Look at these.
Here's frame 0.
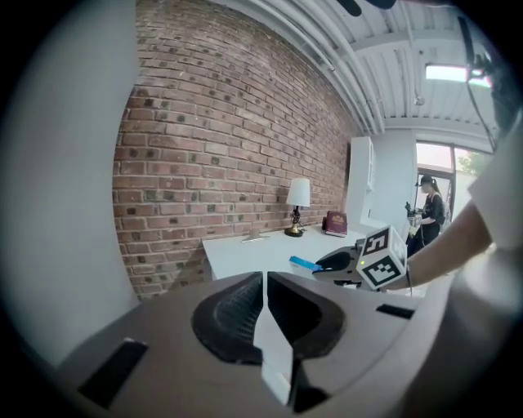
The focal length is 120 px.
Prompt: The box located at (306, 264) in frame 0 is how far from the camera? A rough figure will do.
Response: around 289 millimetres

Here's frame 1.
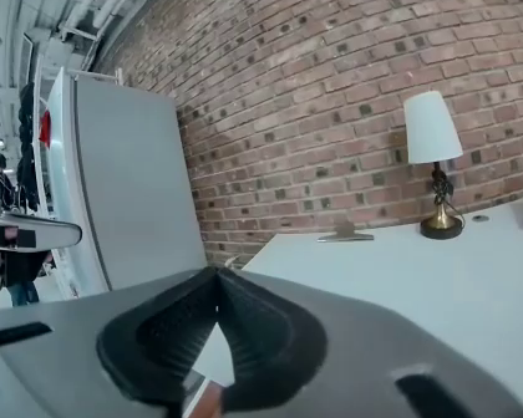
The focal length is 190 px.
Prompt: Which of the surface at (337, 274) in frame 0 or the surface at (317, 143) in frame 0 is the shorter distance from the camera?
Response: the surface at (337, 274) in frame 0

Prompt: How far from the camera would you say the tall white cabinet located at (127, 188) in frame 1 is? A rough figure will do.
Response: around 559 millimetres

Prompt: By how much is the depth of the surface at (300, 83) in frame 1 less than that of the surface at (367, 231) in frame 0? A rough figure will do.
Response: 627 millimetres

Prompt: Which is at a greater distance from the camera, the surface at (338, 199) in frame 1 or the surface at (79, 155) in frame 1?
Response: the surface at (338, 199) in frame 1

